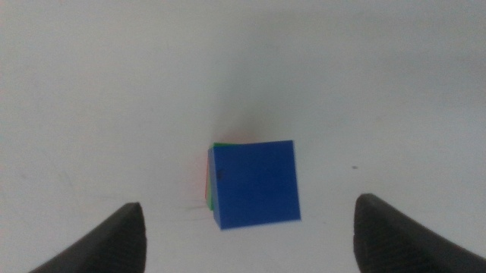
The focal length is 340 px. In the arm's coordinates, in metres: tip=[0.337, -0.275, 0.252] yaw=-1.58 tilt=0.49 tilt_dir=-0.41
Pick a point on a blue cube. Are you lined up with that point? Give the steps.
Blue cube: at (256, 184)
Spot straight below the gripper: (219, 200)
Gap right in the picture ≈ 0.024 m
Gap up in the picture ≈ 0.008 m
Picture right, in the arm's axes = (cos(yaw), sin(yaw)) = (cos(-1.58), sin(-1.58)) = (-0.009, -1.000)
Picture up, in the arm's axes = (-sin(yaw), cos(yaw)) = (1.000, -0.009)
Move = gap right × picture right + gap up × picture up = 0.024 × (-0.009, -1.000) + 0.008 × (1.000, -0.009) = (0.008, -0.024) m
Target = tip + move = (0.337, -0.275) + (0.008, -0.024) = (0.345, -0.299) m
Distance to move = √(0.008² + (-0.024)²) = 0.025 m
Lined up (within 0.02 m)? 0.025 ≥ 0.02, so no
